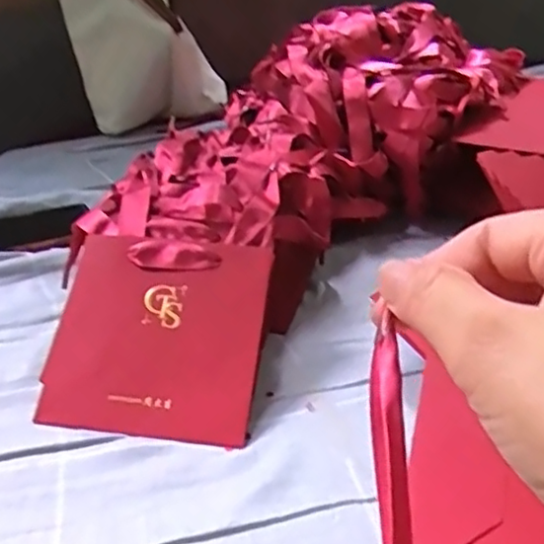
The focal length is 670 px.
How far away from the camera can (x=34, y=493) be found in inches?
15.02

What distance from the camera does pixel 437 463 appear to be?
1.155 ft

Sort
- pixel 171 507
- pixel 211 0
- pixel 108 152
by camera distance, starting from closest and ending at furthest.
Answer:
pixel 171 507 < pixel 108 152 < pixel 211 0

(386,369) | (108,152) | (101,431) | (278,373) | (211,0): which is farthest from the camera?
(211,0)

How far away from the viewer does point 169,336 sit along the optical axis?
45.1 centimetres

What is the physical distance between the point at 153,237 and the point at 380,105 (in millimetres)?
269

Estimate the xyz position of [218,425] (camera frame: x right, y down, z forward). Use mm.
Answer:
(-33, 96, 420)

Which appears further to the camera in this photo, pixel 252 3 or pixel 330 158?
pixel 252 3

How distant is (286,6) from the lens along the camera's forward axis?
1.089 metres

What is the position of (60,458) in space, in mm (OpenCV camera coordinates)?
(-128, 113, 405)

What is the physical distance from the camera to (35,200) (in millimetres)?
685

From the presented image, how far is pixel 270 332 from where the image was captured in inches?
19.89

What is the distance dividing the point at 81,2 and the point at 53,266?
1.402ft

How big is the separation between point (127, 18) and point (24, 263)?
1.412ft

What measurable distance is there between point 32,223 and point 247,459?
0.381m

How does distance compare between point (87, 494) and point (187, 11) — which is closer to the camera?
point (87, 494)

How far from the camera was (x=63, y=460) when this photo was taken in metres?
0.404

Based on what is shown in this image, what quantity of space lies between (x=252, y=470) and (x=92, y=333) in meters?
0.145

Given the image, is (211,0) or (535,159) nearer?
(535,159)

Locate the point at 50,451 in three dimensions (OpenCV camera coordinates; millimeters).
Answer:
(-136, 110, 410)

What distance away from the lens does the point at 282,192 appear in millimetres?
539

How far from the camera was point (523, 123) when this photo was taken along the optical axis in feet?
1.966

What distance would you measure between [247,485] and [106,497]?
0.263 feet
